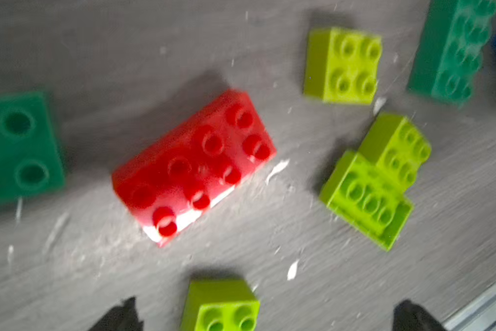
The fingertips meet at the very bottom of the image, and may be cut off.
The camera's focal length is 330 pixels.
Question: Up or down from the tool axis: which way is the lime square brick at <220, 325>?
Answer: down

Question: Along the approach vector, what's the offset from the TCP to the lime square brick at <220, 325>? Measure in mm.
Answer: 39 mm

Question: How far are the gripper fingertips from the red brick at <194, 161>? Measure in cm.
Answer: 6.4 cm

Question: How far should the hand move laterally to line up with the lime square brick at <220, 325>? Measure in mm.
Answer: 18 mm left

